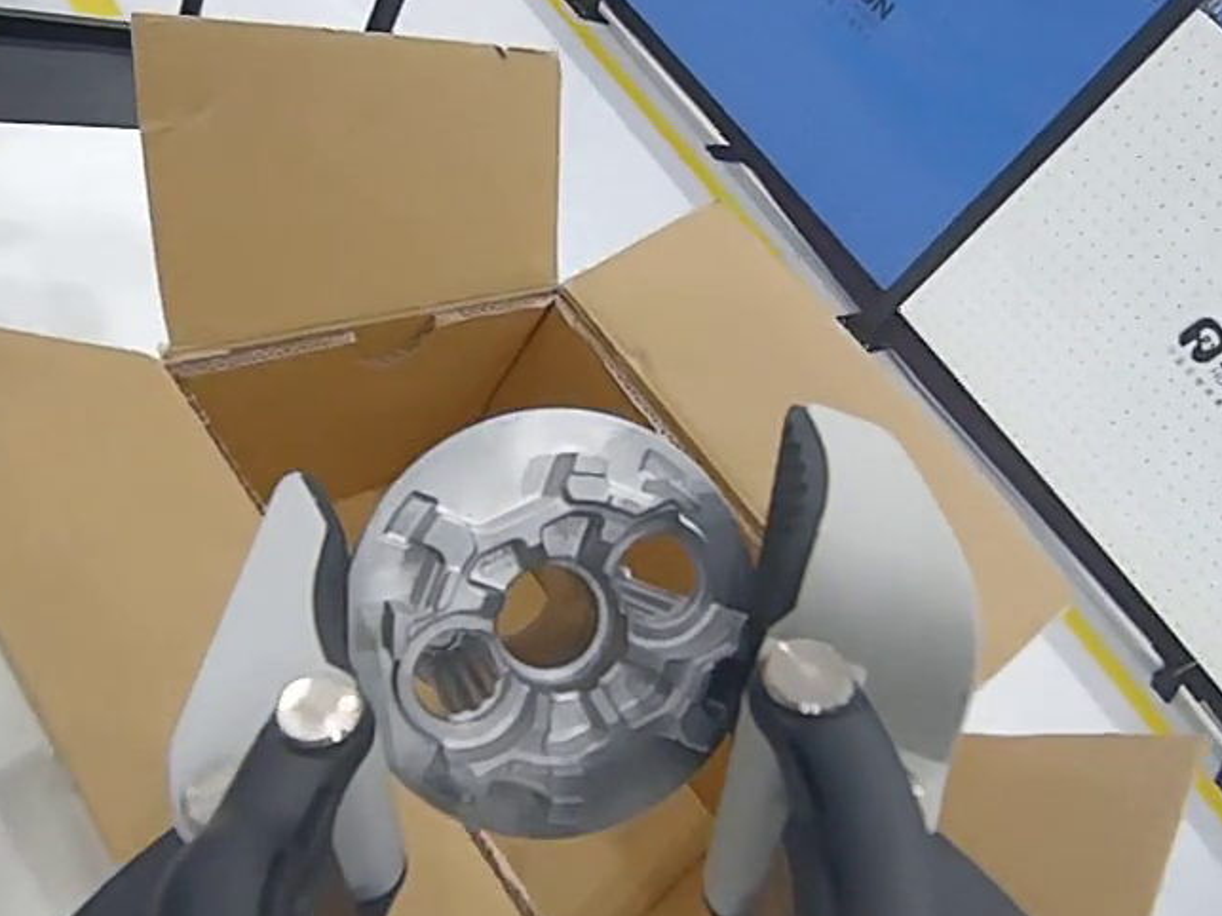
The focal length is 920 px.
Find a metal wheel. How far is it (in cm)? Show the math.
Position in the image: (514, 677)
Edges: (551, 407), (551, 839)
Span in the image = 839 - 407 = 432 px
Physical span ≈ 5.4 cm
Depth = focal length * physical span / span in the image = 920 * 5.4 / 432 = 11.5 cm
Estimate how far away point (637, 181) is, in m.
2.301
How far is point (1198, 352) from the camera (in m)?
1.979
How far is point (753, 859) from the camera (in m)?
0.087
